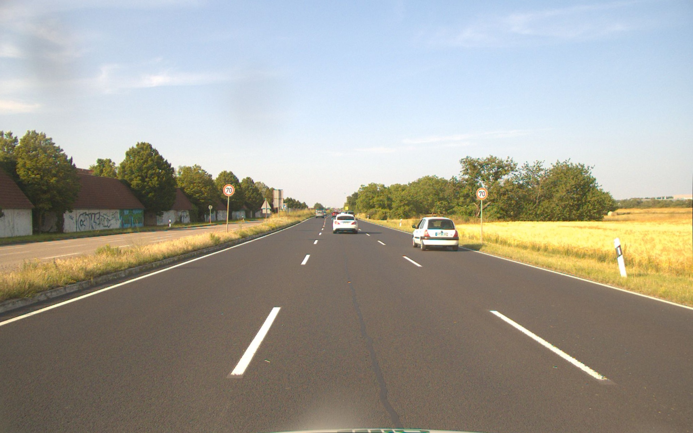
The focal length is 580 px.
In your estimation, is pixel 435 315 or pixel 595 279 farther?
pixel 595 279

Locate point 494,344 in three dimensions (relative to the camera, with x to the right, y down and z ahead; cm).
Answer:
(173, 152, 706)

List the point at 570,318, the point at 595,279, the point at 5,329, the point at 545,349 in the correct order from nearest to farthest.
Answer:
the point at 545,349 < the point at 5,329 < the point at 570,318 < the point at 595,279

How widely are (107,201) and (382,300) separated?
69345mm

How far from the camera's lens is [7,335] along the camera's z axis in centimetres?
724

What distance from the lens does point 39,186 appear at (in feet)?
186

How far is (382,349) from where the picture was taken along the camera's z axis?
6692 mm

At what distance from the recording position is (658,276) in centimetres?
1446

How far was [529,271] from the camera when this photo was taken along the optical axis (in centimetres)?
1621

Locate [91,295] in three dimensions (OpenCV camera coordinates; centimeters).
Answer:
(-476, 144, 1067)

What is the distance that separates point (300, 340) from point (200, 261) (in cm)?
1161

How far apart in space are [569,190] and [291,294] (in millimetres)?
66539

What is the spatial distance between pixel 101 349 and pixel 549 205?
70.3m

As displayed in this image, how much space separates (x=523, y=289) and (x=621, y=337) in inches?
186

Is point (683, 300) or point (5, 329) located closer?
point (5, 329)

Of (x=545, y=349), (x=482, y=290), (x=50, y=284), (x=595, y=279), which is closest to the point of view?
(x=545, y=349)

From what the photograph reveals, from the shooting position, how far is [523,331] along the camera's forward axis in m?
7.85

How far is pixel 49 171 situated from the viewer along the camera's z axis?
55506 mm

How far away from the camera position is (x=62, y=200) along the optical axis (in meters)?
55.9

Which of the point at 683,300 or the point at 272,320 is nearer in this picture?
the point at 272,320

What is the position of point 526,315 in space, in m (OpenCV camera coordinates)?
(2.69, 1.51, 8.98)

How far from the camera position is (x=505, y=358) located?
631 centimetres

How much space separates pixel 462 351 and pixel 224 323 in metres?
3.32
